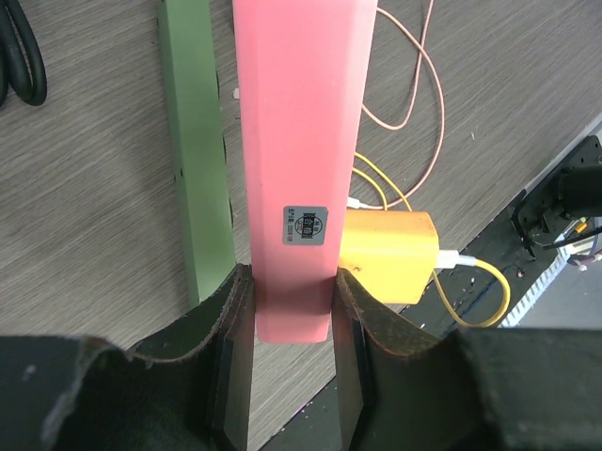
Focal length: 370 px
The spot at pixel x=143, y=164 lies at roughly 11 inches from the camera.
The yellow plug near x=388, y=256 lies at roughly 6 inches from the camera.
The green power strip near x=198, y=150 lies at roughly 9 inches from the camera.
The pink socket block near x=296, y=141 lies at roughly 4 inches from the camera.
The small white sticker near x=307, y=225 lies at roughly 4 inches from the camera.
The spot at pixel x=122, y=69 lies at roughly 10 inches from the camera.
